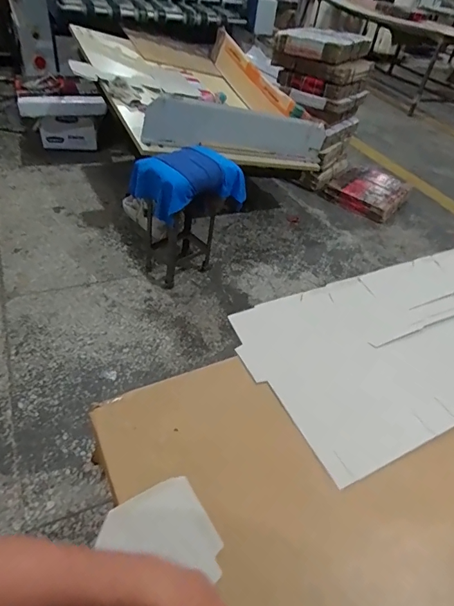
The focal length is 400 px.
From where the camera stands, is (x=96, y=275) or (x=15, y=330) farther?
(x=96, y=275)

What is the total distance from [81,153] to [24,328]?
157.8 cm

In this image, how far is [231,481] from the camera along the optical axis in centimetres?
59.8

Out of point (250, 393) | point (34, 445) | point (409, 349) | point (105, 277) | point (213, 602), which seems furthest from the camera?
point (105, 277)

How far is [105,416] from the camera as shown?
588 mm

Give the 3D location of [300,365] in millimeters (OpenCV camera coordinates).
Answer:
(134, 114, 736)

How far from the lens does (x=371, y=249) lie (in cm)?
229.7

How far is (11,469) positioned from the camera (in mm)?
1143

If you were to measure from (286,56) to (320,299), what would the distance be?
200.7 cm

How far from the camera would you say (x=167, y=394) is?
2.054ft

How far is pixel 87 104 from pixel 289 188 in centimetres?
132.8

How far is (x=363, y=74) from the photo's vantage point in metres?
2.344

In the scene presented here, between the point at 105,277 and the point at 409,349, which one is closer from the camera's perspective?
the point at 409,349

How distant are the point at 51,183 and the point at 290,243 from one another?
1.405 metres

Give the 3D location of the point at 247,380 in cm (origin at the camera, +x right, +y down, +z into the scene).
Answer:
(3.4, 13.1, 68.3)

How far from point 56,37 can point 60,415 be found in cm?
215.2

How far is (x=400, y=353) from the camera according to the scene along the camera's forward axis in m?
0.793

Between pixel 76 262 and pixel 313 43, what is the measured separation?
1.723 metres

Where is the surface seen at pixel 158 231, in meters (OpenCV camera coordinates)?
(-0.297, -0.308, 1.747)

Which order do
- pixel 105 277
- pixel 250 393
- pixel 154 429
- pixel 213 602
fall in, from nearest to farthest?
1. pixel 213 602
2. pixel 154 429
3. pixel 250 393
4. pixel 105 277

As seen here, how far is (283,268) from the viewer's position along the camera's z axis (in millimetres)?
2066

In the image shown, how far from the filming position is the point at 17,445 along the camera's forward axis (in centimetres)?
120.3

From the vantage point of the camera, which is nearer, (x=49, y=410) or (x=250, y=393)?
(x=250, y=393)
